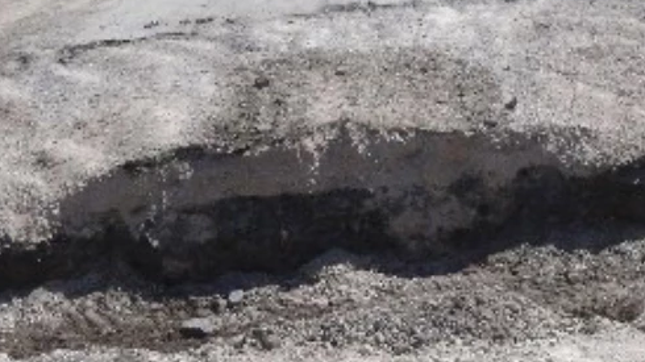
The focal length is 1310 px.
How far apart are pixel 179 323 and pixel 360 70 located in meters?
2.87

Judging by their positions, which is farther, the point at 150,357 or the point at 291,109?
the point at 291,109

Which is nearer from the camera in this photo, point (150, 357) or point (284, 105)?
point (150, 357)

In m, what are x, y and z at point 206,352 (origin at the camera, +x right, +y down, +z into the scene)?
(-0.72, 1.06, 8.33)

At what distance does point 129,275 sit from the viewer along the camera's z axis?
9228mm

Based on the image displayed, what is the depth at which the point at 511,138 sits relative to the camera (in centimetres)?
935

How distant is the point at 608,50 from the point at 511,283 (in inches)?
118

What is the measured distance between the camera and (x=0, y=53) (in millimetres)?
12364

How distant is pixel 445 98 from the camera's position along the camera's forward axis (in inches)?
391

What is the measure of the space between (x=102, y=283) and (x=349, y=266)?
5.58 ft

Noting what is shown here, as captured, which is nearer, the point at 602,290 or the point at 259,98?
the point at 602,290

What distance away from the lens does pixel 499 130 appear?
9.41m

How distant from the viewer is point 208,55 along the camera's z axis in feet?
37.4

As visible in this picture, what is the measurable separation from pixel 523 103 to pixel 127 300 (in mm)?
3221

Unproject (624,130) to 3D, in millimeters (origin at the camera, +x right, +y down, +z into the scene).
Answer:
(2205, -360, 9428)

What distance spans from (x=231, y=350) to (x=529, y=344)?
6.09 feet

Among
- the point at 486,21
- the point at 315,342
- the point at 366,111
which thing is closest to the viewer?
the point at 315,342

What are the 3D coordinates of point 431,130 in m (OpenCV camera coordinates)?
(0.79, -0.36, 9.48)

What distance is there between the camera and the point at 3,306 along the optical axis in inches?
357

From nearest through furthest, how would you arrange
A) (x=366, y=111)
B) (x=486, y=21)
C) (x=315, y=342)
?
1. (x=315, y=342)
2. (x=366, y=111)
3. (x=486, y=21)

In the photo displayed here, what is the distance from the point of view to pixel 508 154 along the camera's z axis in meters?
9.28

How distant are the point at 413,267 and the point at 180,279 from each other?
1.61 metres

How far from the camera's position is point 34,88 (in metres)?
11.3
